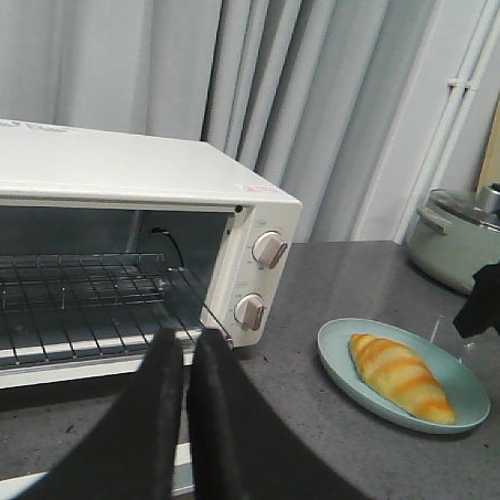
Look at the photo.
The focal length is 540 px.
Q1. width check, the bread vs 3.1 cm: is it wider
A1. Yes

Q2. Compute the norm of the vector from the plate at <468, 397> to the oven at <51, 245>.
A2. 52.7 cm

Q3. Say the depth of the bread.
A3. 61.5 cm

